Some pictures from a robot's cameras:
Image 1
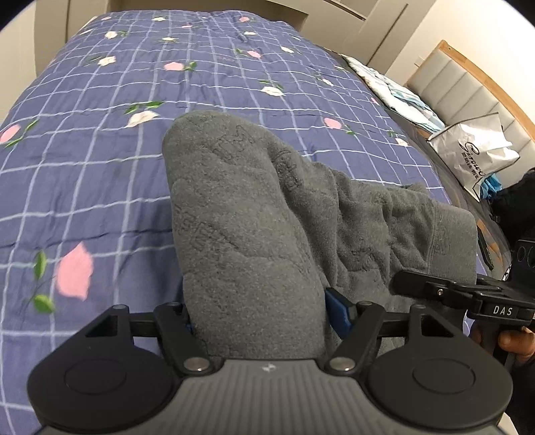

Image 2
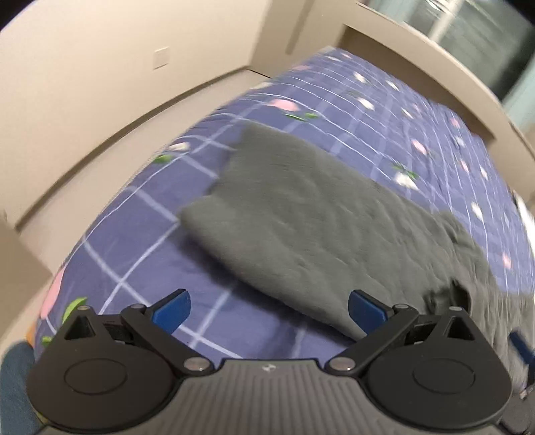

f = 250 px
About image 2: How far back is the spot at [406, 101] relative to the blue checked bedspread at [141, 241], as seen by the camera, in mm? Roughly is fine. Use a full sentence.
Relative to the camera, the spot at [406, 101] is deeper than the blue checked bedspread at [141, 241] by 550mm.

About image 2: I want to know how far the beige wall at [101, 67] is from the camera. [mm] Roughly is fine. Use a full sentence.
The distance from the camera to the beige wall at [101, 67] is 587mm.

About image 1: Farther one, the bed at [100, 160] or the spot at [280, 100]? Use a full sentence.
Between the bed at [100, 160] and the spot at [280, 100], the object deeper in the scene is the spot at [280, 100].

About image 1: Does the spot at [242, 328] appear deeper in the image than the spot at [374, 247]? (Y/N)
N

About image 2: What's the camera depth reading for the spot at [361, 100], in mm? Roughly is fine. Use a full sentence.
From where the picture was taken, the spot at [361, 100] is about 514mm away.

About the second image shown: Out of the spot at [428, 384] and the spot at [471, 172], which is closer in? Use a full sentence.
Between the spot at [428, 384] and the spot at [471, 172], the lens is nearest to the spot at [428, 384].

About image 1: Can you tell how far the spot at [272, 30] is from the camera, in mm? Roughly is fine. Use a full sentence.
The distance from the camera to the spot at [272, 30] is 793mm.

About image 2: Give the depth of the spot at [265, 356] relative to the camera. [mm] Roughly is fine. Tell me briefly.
The depth of the spot at [265, 356] is 159mm.

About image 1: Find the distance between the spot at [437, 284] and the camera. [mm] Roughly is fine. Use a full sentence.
Seen from the camera, the spot at [437, 284] lies at a depth of 159mm.

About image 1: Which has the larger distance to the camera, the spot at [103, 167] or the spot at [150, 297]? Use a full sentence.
Ranking the spot at [103, 167] and the spot at [150, 297] by depth, the farther comes out as the spot at [103, 167].

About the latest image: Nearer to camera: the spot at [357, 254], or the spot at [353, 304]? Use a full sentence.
Of the spot at [357, 254] and the spot at [353, 304], the lower depth value goes to the spot at [353, 304].

